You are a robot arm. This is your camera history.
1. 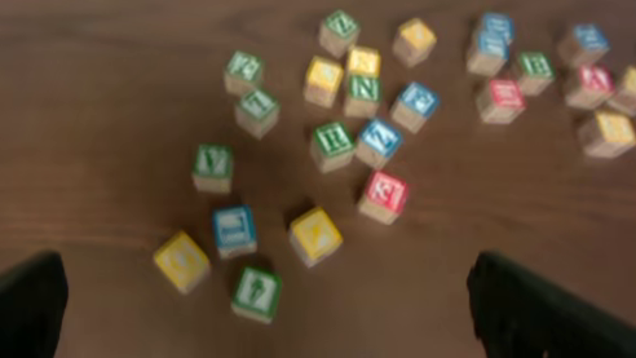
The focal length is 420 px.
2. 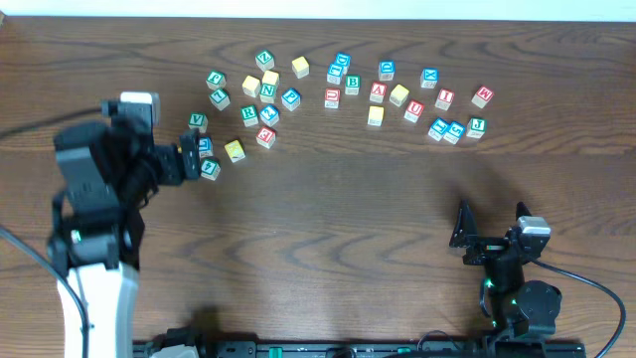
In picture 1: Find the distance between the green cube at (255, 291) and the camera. 31.2 centimetres
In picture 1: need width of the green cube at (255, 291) 3.1 centimetres
